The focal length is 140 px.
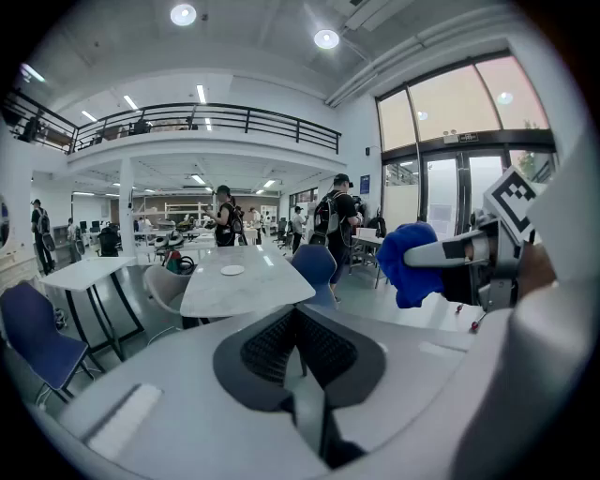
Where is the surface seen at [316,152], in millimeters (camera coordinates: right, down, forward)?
(503, -2178, 3150)

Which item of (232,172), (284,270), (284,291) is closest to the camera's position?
(284,291)

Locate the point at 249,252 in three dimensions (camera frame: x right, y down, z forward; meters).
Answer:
(-0.445, 0.119, 1.324)

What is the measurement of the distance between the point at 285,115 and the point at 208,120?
181.2 centimetres

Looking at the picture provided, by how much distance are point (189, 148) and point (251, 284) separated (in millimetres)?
3130

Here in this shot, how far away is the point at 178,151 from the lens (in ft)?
6.733

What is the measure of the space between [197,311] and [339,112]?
556.6cm

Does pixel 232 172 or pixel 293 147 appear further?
pixel 232 172

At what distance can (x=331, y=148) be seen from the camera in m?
3.573

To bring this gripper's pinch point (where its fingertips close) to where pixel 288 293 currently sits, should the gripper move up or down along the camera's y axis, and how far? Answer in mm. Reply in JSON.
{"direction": "down", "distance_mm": 208}

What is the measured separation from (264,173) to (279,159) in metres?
1.619

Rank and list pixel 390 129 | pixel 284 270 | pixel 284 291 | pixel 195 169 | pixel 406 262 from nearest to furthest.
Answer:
1. pixel 406 262
2. pixel 284 291
3. pixel 284 270
4. pixel 390 129
5. pixel 195 169

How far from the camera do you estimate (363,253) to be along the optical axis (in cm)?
265.0

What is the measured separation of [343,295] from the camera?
77.10 inches

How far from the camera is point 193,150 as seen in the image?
2.175m

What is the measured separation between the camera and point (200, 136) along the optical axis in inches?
82.49

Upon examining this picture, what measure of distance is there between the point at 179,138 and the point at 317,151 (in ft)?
10.084

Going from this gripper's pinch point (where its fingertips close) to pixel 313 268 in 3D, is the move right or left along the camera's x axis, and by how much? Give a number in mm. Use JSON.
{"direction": "right", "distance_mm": 163}

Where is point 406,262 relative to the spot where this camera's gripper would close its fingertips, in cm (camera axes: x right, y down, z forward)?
(13.3, -2.6, 4.4)

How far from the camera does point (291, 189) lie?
5.897m

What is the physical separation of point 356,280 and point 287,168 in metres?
3.891

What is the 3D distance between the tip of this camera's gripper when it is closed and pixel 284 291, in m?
0.613

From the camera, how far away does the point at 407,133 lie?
84.61 inches

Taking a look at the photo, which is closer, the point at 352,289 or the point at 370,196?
the point at 352,289

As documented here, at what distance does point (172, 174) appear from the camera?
11.525ft

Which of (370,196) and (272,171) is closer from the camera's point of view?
(370,196)

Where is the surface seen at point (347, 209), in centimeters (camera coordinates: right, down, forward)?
(56.1, -33.8, 148.0)
